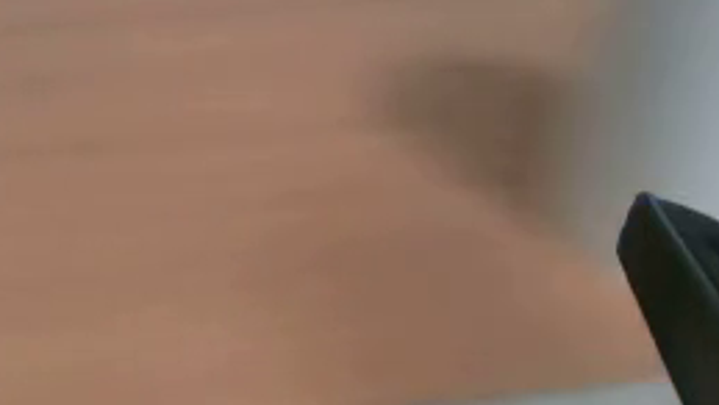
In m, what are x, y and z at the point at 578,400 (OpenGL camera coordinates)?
(0.111, -0.103, -0.482)

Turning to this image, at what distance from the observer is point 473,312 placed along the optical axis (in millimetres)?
496

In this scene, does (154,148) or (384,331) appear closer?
(384,331)

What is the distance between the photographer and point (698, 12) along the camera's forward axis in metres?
0.439

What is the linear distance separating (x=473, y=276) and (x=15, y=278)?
257mm

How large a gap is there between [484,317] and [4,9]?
0.537 meters

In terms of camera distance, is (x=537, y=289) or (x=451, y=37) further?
(x=451, y=37)

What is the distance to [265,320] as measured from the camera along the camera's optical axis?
1.560 feet

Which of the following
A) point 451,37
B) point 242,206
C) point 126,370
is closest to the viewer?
point 126,370

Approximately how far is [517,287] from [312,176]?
0.504 ft

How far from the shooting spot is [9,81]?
0.678m

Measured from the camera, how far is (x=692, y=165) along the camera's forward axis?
0.473 meters

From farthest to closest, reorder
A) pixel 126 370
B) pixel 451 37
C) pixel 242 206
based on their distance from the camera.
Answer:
pixel 451 37 → pixel 242 206 → pixel 126 370

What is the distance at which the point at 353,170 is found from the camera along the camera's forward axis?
1.972ft

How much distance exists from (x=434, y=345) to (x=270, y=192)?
0.159 m

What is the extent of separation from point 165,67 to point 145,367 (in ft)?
1.081

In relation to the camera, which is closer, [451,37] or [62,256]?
[62,256]

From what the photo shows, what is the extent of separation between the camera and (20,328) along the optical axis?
1.497ft

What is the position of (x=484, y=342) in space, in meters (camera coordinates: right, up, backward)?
(0.062, -0.072, -0.477)

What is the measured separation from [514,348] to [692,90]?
0.489 feet

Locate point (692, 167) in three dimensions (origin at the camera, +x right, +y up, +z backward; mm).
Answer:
(160, 16, -474)

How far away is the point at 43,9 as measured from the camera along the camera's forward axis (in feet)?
2.592

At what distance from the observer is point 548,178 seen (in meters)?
0.608
